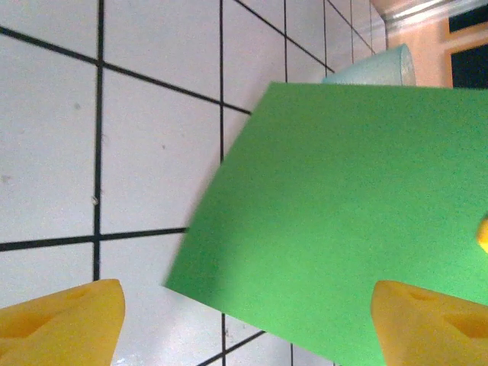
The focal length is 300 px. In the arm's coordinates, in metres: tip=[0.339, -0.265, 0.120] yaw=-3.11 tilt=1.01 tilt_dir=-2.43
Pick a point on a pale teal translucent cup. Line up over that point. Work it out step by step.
Pale teal translucent cup: at (390, 68)
Where the gripper would land: (88, 261)
Gap right in the picture ≈ 0.262 m
Gap up in the picture ≈ 0.182 m
Picture right, in the arm's axes = (cos(yaw), sin(yaw)) = (cos(-3.11), sin(-3.11)) = (-1.000, -0.032)
Picture up, in the arm's axes = (-sin(yaw), cos(yaw)) = (0.032, -1.000)
Move = gap right × picture right + gap up × picture up = 0.262 × (-1.000, -0.032) + 0.182 × (0.032, -1.000) = (-0.256, -0.190) m
New position = tip + move = (0.339, -0.265) + (-0.256, -0.190) = (0.083, -0.455) m
Distance to move = √((-0.256)² + (-0.190)²) = 0.319 m
Lined up already (within 0.02 m)? 0.319 ≥ 0.02, so no
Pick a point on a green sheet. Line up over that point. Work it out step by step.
Green sheet: at (349, 187)
Where the gripper would land: (88, 261)
Gap right in the picture ≈ 0.119 m
Gap up in the picture ≈ 0.043 m
Picture right, in the arm's axes = (cos(yaw), sin(yaw)) = (cos(-3.11), sin(-3.11)) = (-1.000, -0.032)
Picture up, in the arm's axes = (-sin(yaw), cos(yaw)) = (0.032, -1.000)
Move = gap right × picture right + gap up × picture up = 0.119 × (-1.000, -0.032) + 0.043 × (0.032, -1.000) = (-0.118, -0.047) m
New position = tip + move = (0.339, -0.265) + (-0.118, -0.047) = (0.221, -0.312) m
Distance to move = √((-0.118)² + (-0.047)²) = 0.127 m
Lined up already (within 0.02 m)? 0.127 ≥ 0.02, so no
